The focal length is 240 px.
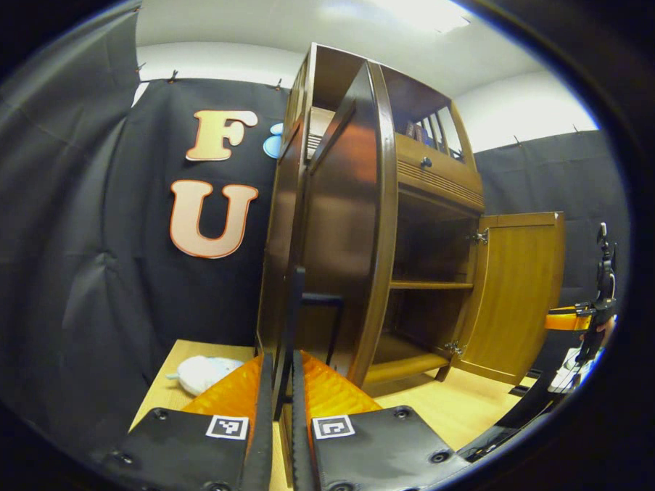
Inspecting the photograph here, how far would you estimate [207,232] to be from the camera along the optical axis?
0.751 m

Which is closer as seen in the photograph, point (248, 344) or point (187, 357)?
point (187, 357)

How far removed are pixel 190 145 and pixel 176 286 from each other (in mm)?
658

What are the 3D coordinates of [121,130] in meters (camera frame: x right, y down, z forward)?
(-0.837, -0.586, 0.576)

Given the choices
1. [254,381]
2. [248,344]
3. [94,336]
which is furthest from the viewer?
[248,344]

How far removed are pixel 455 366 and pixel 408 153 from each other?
69.0 centimetres

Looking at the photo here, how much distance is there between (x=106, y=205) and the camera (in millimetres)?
563

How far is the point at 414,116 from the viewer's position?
2.772 ft

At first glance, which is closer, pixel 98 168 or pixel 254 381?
pixel 254 381

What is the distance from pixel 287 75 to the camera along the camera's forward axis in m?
0.974

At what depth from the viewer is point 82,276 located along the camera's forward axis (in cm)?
43.8

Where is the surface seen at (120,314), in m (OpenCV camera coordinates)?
(-0.788, 0.313, 0.595)

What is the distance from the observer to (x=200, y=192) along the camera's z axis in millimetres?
740

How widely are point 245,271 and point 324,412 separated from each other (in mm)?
817

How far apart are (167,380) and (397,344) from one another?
0.741 metres

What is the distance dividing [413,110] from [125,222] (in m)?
1.309

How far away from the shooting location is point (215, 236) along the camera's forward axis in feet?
2.495

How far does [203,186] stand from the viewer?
74.3 cm

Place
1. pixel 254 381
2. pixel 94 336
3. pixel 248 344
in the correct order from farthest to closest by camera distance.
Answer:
pixel 248 344 > pixel 94 336 > pixel 254 381

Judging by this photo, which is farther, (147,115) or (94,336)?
(147,115)

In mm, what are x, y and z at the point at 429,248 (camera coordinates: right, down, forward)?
(386, 11, 813)

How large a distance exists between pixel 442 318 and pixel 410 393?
0.964ft

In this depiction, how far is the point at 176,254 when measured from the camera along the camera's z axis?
743 mm
